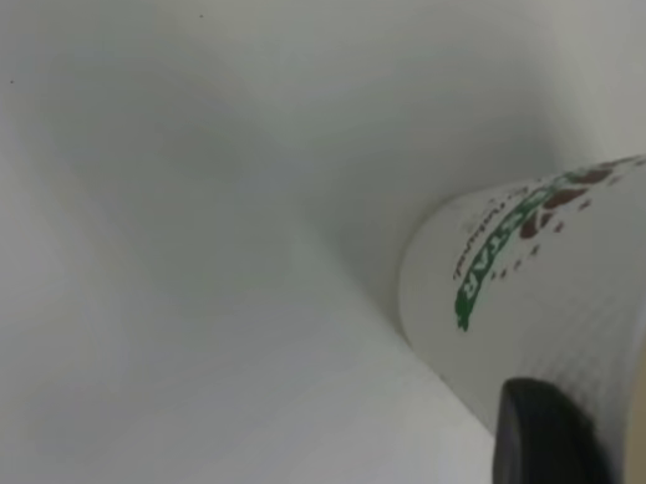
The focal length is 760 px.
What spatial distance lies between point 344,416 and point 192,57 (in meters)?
0.12

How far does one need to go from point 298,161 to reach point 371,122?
26 millimetres

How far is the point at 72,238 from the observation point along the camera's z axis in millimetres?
227

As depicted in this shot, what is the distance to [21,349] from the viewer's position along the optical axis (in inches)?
8.95

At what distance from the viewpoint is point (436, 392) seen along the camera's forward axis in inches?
9.81

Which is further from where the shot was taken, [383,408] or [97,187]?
[383,408]

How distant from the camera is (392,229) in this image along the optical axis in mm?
241

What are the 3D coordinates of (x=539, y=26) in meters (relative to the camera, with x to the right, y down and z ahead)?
(0.068, -0.067, 0.243)

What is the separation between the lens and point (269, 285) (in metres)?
0.24

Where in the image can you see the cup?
[538, 291]

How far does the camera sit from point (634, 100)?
0.25 metres

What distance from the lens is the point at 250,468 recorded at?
0.793 feet

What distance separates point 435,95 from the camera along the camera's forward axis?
0.784ft

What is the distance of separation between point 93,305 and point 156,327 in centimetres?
1.9

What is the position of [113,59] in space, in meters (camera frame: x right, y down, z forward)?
(-0.061, -0.053, 0.224)

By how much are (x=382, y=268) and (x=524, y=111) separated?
0.220 ft

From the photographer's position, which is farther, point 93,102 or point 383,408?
point 383,408
